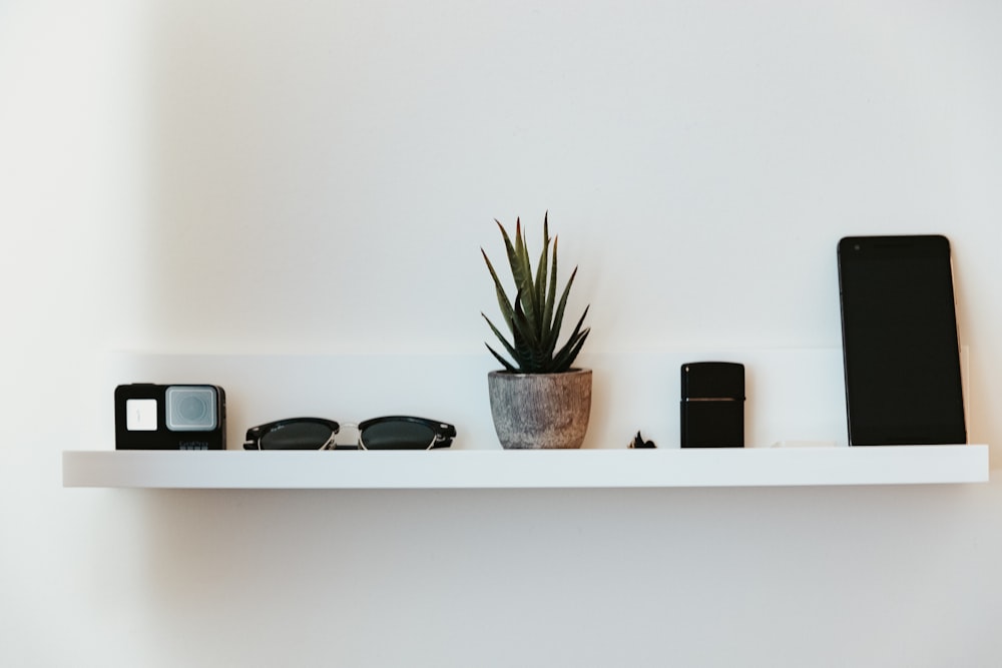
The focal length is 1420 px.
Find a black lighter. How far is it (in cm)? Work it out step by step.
Pixel: (712, 405)
Edges: (712, 447), (713, 362)
Apparent span = √((713 − 712)² + (447 − 362)²) = 85 px
Actual span ≈ 5.7 cm
Depth = focal length × actual span / apparent span = 1420 × 5.7 / 85 = 95.2 cm
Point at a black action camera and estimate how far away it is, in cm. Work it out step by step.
Pixel: (170, 417)
Edges: (115, 416), (225, 418)
Apparent span = √((225 − 115)² + (418 − 416)²) = 110 px
Actual span ≈ 7.3 cm
Depth = focal length × actual span / apparent span = 1420 × 7.3 / 110 = 94.2 cm
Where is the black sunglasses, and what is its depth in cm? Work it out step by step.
Pixel: (366, 438)
Edges: (247, 436), (454, 432)
Apparent span = √((454 − 247)² + (436 − 432)²) = 207 px
Actual span ≈ 13.7 cm
Depth = focal length × actual span / apparent span = 1420 × 13.7 / 207 = 94.0 cm
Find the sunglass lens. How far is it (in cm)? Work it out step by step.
Pixel: (297, 437)
Edges: (261, 441), (332, 433)
Apparent span = √((332 − 261)² + (441 − 433)²) = 71 px
Actual span ≈ 4.8 cm
Depth = focal length × actual span / apparent span = 1420 × 4.8 / 71 = 96.0 cm
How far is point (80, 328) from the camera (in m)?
0.979
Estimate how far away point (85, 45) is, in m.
0.982
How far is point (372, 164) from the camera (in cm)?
97.7
